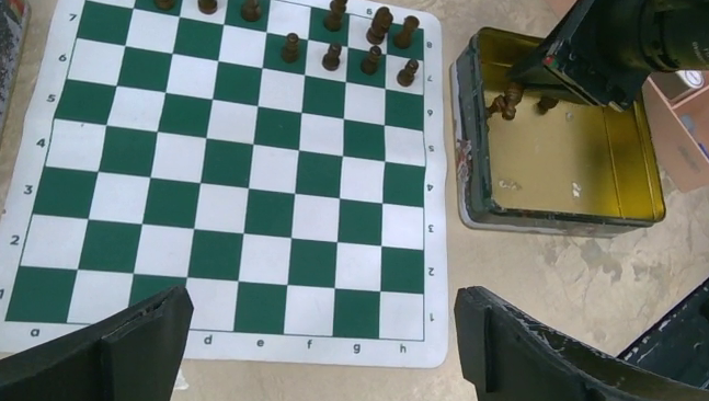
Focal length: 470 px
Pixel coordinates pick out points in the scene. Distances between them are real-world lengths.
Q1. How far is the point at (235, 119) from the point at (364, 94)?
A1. 11.7 centimeters.

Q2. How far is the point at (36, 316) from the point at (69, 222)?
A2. 6.7 centimeters.

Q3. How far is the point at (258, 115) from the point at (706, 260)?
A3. 46.1 centimeters.

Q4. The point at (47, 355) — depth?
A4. 8.6 centimeters.

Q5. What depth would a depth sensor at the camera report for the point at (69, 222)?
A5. 33.4 centimeters.

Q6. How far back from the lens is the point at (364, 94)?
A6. 42.6 centimeters.

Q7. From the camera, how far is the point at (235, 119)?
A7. 38.8 centimeters.

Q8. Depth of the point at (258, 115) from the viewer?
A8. 39.4 centimeters.

